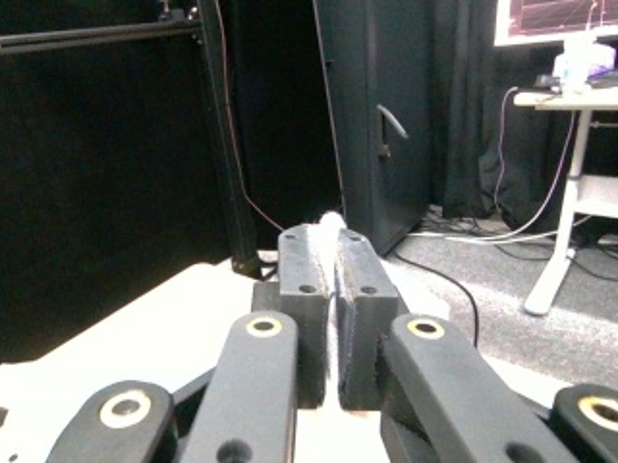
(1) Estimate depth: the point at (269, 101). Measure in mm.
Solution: Estimated at 1494 mm.
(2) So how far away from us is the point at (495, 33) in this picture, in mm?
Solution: 1589 mm from the camera.
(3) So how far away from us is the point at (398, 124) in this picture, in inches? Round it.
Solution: The camera is 61 in from the point at (398, 124).
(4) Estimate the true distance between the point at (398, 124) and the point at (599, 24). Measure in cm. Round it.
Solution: 70 cm or so.
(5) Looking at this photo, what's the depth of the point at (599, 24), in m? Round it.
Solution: It's roughly 1.43 m from the lens.
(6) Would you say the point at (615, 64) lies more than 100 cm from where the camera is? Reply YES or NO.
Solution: YES
